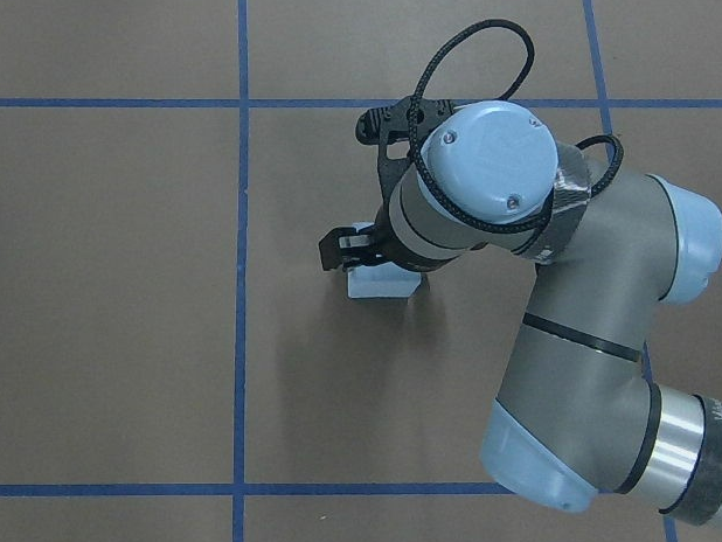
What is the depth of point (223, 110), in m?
0.89
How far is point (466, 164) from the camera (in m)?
0.49
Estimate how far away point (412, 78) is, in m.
0.91
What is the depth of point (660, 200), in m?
0.51
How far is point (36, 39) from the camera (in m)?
0.93
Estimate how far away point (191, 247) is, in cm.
84.2
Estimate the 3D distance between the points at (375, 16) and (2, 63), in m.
0.42
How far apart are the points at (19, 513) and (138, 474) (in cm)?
11.2
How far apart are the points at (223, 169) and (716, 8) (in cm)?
60.2
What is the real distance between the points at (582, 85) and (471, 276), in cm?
26.0
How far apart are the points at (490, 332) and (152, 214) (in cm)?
36.3
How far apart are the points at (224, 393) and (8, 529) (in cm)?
22.9
